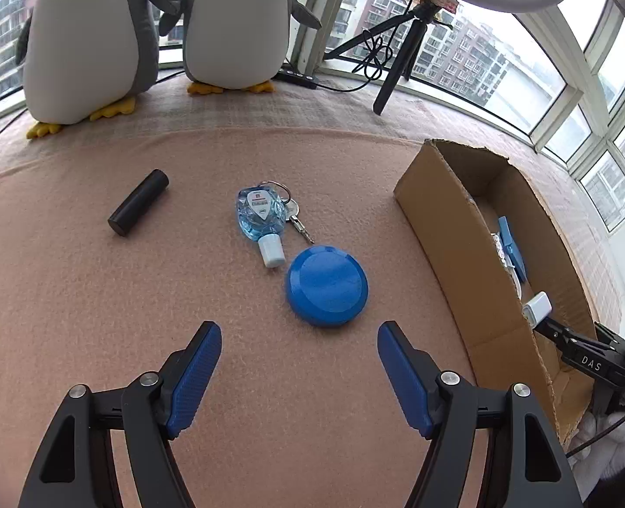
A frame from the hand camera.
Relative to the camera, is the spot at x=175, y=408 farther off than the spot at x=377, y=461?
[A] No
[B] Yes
[A] No

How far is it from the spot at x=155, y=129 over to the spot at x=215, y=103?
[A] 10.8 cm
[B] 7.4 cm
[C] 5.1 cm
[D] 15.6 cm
[B] 7.4 cm

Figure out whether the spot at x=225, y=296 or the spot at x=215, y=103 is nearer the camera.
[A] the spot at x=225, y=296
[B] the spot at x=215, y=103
[A] the spot at x=225, y=296

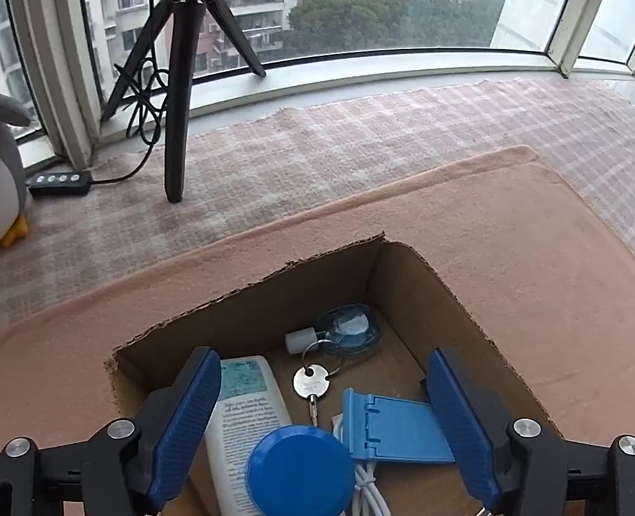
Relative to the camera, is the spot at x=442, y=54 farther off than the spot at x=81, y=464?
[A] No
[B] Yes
[B] Yes

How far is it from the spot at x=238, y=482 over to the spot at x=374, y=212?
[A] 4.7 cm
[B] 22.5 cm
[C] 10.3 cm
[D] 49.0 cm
[B] 22.5 cm

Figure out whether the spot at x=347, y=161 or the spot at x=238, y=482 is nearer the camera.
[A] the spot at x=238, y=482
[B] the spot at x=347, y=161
[A] the spot at x=238, y=482

